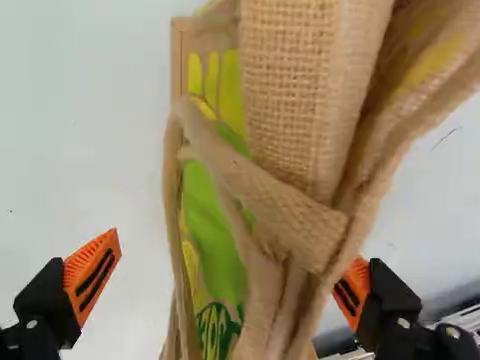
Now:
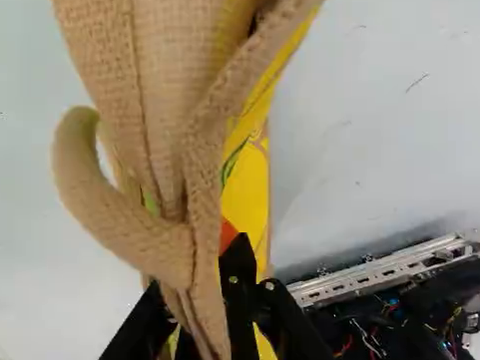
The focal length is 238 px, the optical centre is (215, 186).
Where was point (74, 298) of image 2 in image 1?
out of view
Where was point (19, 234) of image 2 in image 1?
hidden
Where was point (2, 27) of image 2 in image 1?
[3, 136]
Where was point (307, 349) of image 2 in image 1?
on the gripper
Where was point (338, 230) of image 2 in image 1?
hidden
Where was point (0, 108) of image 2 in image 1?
[10, 207]
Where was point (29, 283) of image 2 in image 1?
hidden
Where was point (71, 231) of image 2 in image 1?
hidden
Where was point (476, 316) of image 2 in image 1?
out of view
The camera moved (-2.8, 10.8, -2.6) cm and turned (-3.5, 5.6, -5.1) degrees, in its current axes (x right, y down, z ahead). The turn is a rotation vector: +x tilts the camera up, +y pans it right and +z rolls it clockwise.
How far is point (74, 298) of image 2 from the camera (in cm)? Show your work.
Same point in image 1: out of view, so can't triangulate
Estimated depth ≈ 59.1 cm
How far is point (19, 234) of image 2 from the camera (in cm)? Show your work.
Same point in image 1: hidden, so can't triangulate
Estimated depth ≈ 49.7 cm
